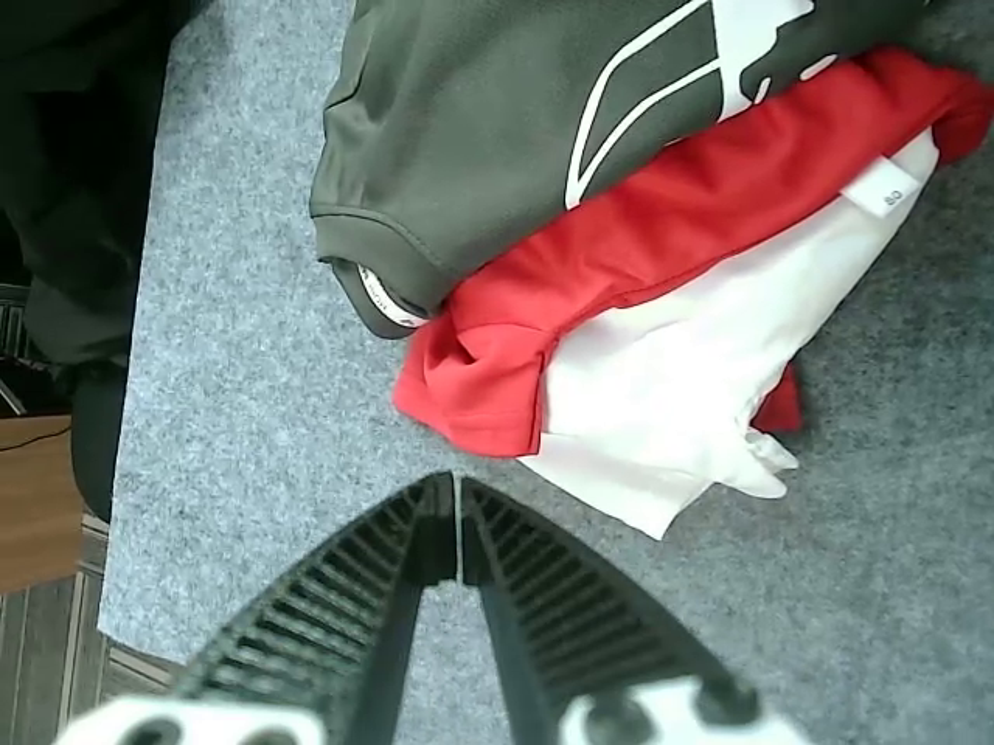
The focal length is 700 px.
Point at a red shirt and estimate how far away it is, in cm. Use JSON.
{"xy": [622, 263], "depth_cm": 23.0}
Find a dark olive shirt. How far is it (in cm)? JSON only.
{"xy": [499, 124], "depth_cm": 22.9}
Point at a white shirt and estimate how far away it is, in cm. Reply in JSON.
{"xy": [701, 405], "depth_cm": 23.4}
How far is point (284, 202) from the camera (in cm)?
35.4
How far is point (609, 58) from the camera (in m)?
0.216
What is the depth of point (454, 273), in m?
0.244
